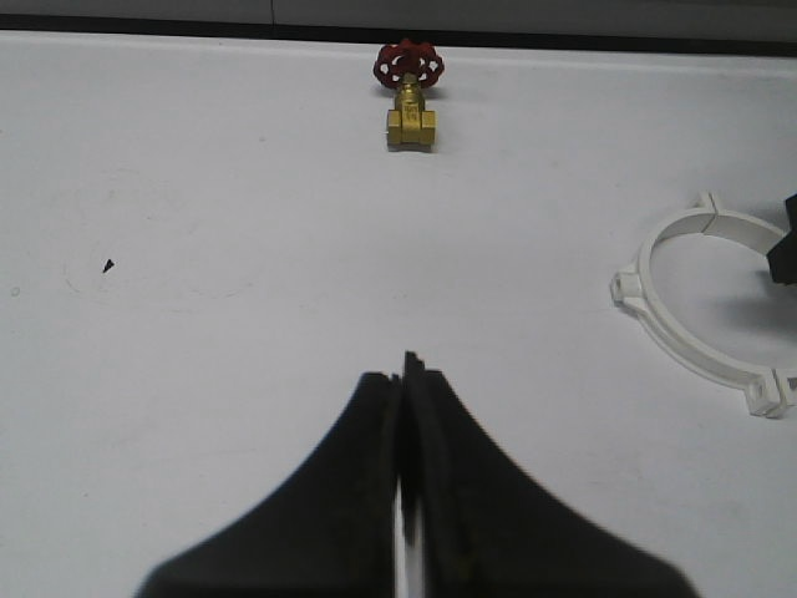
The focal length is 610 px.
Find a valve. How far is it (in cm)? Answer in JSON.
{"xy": [407, 67], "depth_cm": 46.0}
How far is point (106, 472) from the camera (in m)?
0.304
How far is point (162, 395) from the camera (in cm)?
32.8
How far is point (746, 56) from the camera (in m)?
0.540
